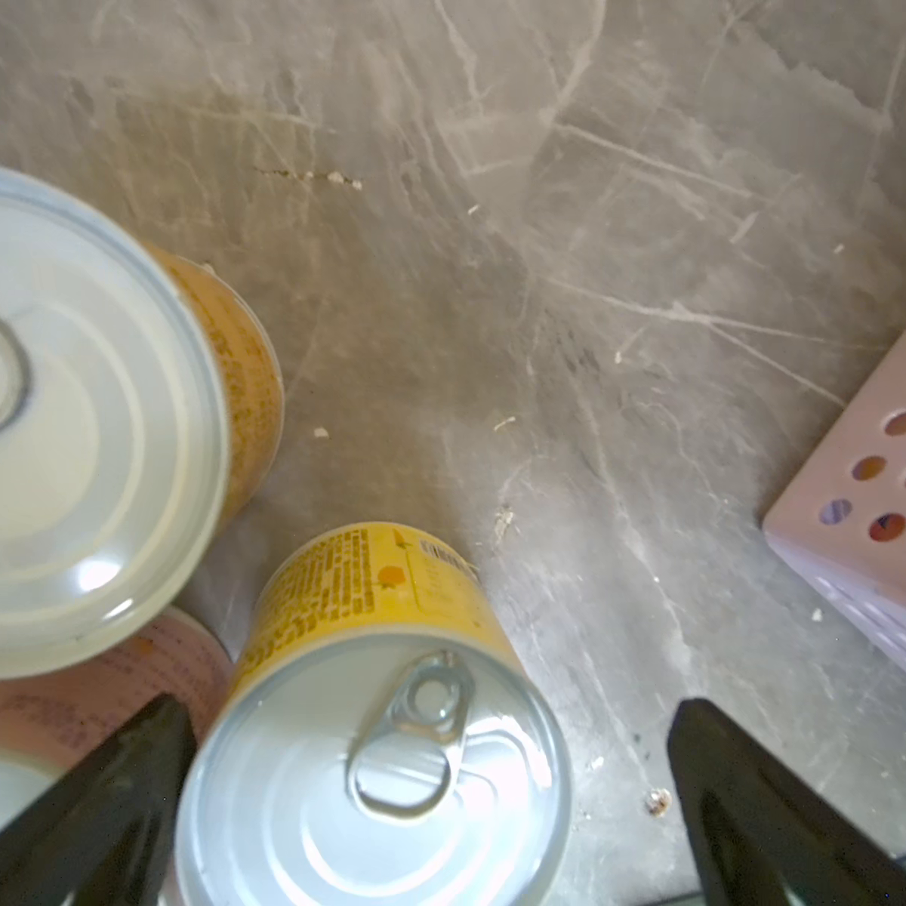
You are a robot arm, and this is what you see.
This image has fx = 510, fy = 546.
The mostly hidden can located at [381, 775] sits 1.2 cm from the gripper's fingertips.
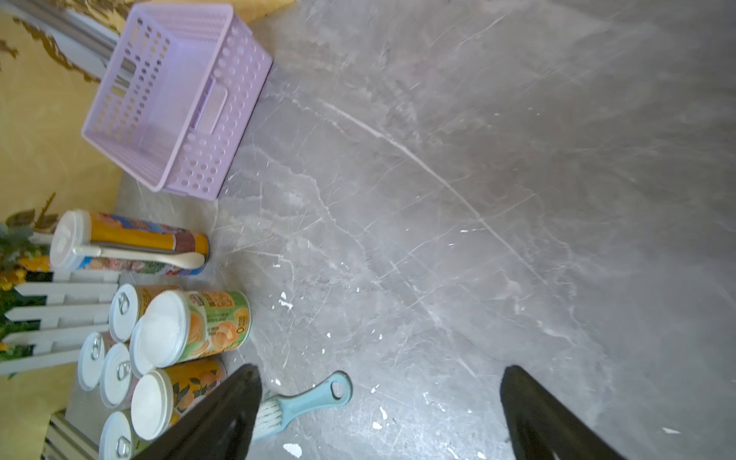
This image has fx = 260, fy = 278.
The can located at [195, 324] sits 28.0 cm from the gripper's fingertips.
